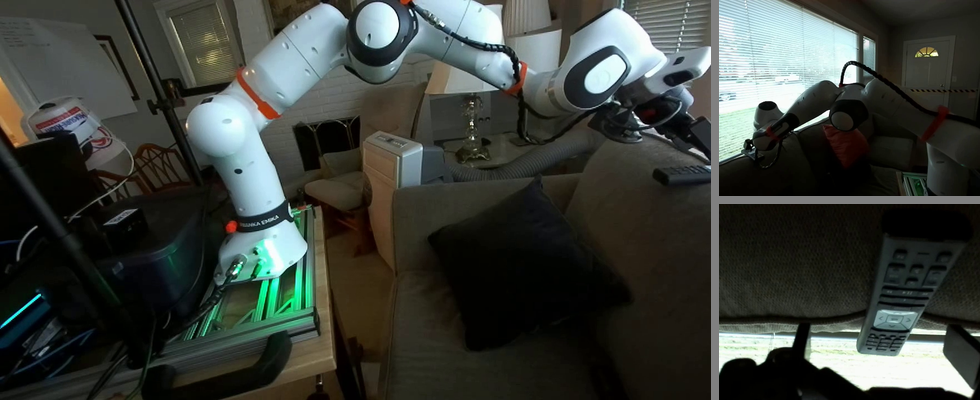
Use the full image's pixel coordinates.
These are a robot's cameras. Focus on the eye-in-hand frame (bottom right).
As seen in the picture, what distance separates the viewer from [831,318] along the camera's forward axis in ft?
0.832

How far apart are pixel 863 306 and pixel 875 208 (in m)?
0.088

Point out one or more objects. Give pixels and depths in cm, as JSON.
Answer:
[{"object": "sofa backrest", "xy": [746, 267], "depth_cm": 21.5}]

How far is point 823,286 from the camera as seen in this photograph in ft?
0.716

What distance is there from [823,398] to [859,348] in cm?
20.2

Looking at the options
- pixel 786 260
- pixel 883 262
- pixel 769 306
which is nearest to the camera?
pixel 883 262

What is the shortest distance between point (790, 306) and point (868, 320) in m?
0.077

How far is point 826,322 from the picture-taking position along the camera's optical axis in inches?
10.03

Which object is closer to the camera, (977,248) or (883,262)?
(883,262)

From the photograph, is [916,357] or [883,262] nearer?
[883,262]

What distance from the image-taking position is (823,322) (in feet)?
0.836

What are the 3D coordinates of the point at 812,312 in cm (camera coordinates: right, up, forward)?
(-3.6, -1.1, 24.3)

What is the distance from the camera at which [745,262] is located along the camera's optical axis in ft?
0.697

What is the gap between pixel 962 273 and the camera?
0.197m

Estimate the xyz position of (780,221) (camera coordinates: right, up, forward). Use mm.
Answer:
(-55, 65, 198)

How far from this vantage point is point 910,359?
62.2cm

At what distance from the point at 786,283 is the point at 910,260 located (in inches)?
4.41

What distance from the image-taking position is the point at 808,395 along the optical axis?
91 millimetres
